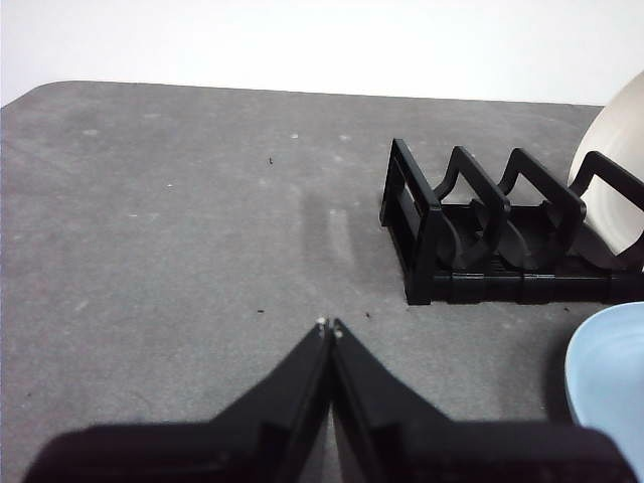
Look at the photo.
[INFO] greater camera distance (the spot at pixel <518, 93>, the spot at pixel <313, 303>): spot at pixel <518, 93>
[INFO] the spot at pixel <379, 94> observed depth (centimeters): 75.8
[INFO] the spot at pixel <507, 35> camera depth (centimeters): 72.3
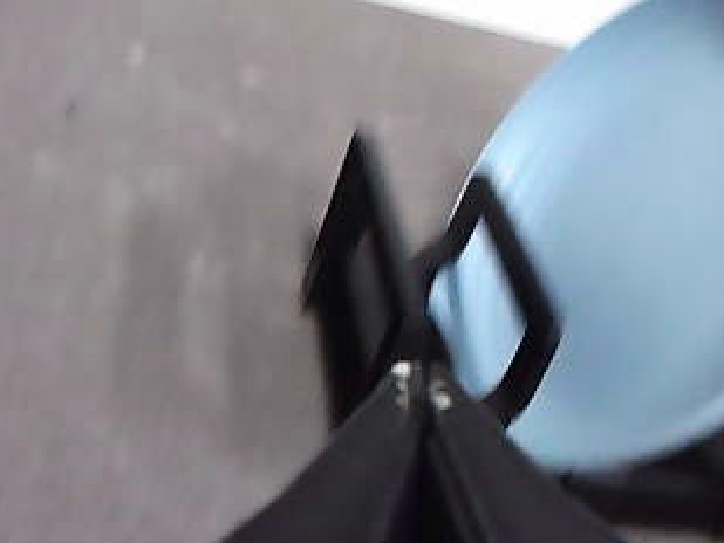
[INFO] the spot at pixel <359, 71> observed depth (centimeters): 66.8
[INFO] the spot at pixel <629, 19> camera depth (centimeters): 43.0
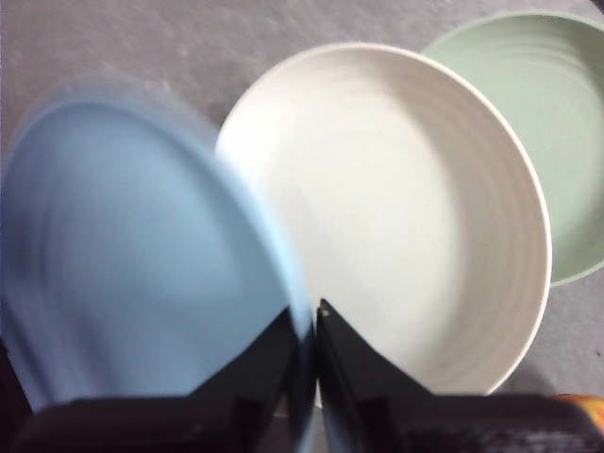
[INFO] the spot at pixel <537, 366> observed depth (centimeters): 35.7
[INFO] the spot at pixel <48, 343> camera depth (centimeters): 21.1
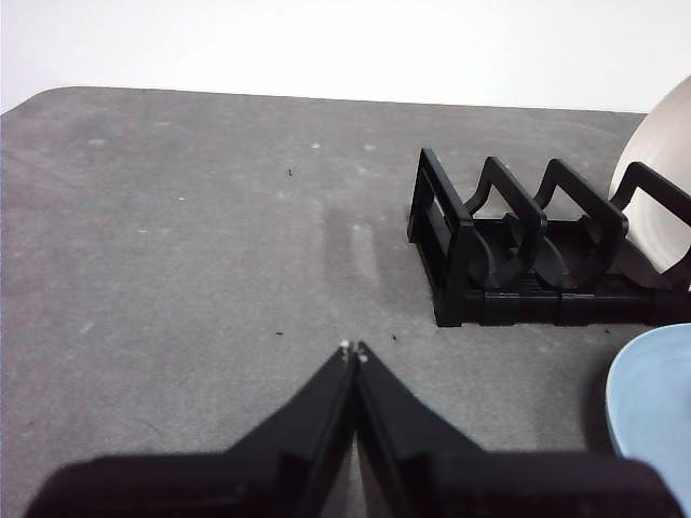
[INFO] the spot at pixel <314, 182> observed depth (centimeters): 48.5
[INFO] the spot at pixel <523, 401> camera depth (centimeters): 27.1
